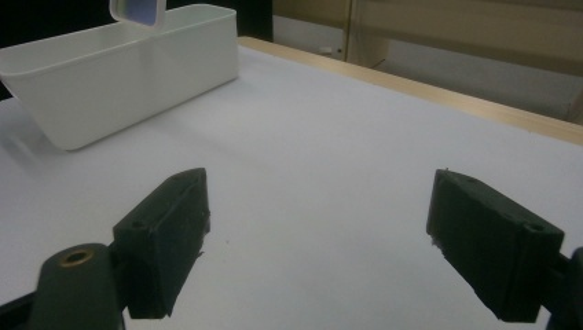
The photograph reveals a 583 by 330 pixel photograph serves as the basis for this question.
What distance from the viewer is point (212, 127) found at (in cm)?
35.4

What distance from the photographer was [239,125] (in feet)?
1.171

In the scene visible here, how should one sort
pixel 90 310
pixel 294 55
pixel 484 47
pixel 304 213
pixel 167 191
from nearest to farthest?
1. pixel 90 310
2. pixel 167 191
3. pixel 304 213
4. pixel 294 55
5. pixel 484 47

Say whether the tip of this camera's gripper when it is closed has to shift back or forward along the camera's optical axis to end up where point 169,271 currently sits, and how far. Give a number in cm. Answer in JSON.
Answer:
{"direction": "back", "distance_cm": 4.2}

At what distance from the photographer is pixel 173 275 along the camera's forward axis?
7.2cm

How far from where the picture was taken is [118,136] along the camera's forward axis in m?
0.342

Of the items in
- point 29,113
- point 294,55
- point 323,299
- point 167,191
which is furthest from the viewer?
point 294,55

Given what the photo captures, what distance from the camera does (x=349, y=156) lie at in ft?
1.026

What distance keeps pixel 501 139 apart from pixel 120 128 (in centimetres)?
43.5

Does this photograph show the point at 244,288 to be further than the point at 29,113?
No

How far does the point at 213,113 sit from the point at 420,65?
203.4 centimetres

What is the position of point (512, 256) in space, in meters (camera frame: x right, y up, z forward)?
(0.050, -0.021, 0.066)

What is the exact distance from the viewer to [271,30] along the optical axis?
1286 millimetres

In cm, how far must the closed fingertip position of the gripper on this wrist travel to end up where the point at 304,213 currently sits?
14.8

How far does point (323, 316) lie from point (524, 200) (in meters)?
0.211

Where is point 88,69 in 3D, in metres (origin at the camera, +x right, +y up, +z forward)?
(-0.203, 0.096, 0.297)

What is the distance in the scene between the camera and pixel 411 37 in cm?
148.9

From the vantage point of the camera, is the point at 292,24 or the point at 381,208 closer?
the point at 381,208

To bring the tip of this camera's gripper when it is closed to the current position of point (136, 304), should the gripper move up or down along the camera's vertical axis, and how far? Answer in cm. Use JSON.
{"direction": "down", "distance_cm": 2.5}

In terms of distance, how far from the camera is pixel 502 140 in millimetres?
328

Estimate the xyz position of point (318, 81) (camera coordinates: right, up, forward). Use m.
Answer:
(0.040, 0.122, 0.439)

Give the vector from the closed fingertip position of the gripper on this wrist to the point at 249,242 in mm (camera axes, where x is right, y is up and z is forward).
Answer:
(-41, -55, 123)

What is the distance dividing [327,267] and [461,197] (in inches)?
6.01

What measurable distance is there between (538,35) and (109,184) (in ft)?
5.066

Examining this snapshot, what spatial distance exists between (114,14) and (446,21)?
1435mm

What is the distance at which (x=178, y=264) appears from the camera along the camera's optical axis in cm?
7.4

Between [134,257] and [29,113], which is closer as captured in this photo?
[134,257]
